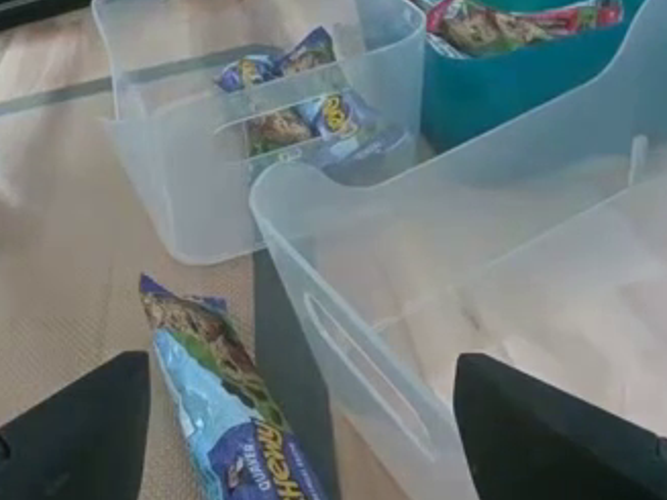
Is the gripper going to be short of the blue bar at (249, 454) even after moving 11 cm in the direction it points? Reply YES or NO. NO
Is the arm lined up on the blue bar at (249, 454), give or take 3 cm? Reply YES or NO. NO
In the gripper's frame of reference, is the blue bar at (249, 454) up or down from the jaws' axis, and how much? down: 6.3 cm
